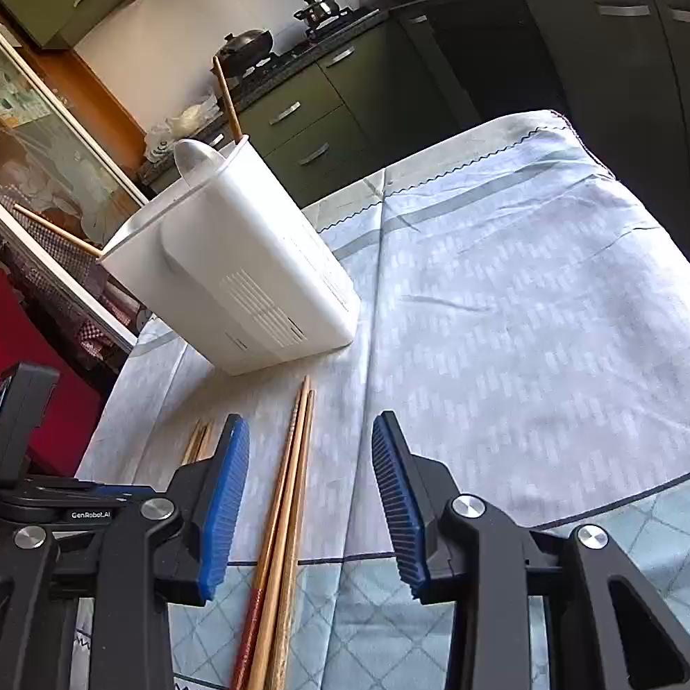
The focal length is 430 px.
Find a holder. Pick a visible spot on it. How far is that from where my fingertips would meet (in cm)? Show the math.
Where the fingertips would meet: at (307, 443), depth ≈ 12.9 cm
Holder: at (237, 269), depth ≈ 27.4 cm
Ahead = object depth − fingertip depth = 27.4 − 12.9 = 14.5 cm
Right of the fingertips ≈ -4.4 cm
Down from the fingertips ≈ -7.2 cm
Straight-line distance = √(ahead² + right² + down²) = √(14.5² + (-4.4)² + (-7.2)²) = 16.8 cm
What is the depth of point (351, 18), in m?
1.521
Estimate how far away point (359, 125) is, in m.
1.669
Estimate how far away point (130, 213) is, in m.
1.485
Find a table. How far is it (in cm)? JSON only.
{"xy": [549, 318], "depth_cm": 22.1}
